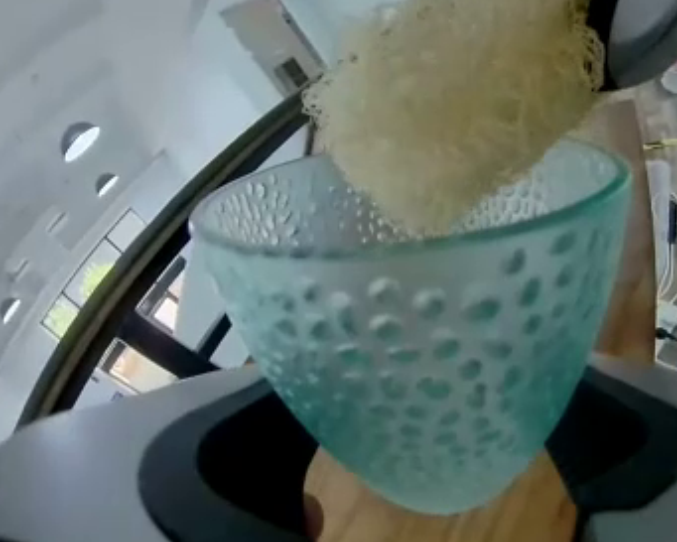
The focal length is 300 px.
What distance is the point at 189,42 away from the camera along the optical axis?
2.409 meters

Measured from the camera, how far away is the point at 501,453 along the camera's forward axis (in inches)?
3.86

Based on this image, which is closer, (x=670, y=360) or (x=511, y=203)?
(x=511, y=203)

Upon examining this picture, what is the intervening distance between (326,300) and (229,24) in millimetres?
3772

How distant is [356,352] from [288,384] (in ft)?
0.117

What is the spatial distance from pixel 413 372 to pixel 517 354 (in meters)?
0.027

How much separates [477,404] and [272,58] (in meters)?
3.781

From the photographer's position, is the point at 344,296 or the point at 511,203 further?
the point at 511,203

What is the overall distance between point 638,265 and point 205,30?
3.683 m

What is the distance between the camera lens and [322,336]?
7.5 centimetres

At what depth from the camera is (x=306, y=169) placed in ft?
0.461

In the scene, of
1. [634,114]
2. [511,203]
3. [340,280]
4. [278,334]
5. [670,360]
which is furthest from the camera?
[670,360]

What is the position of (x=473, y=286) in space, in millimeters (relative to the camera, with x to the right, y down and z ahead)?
(27, 4, 57)

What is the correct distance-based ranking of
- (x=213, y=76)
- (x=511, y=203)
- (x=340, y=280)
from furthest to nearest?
(x=213, y=76), (x=511, y=203), (x=340, y=280)

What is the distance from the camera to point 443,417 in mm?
84

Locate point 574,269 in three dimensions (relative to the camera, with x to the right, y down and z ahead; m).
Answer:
(0.053, 0.002, 0.055)

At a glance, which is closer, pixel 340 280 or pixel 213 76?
pixel 340 280

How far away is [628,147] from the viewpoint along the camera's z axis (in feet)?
0.834

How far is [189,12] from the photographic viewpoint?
6.308 feet

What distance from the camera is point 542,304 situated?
2.34 inches

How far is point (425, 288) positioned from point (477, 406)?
0.047m

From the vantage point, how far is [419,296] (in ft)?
0.198

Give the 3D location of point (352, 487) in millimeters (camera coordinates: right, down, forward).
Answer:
(4, 227, 295)
